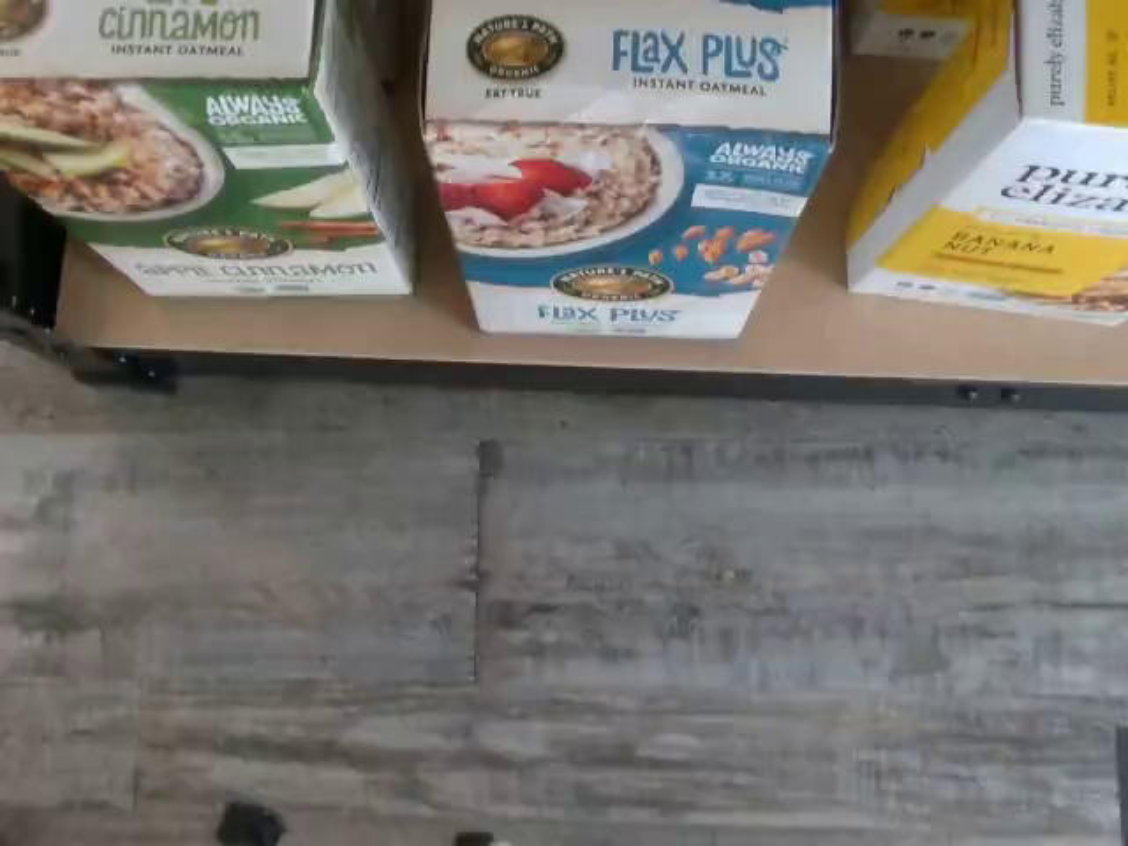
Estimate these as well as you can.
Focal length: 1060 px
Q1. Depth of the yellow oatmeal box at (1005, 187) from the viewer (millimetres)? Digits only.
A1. 370

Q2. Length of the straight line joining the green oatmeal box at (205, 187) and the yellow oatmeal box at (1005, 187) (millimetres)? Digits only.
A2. 281

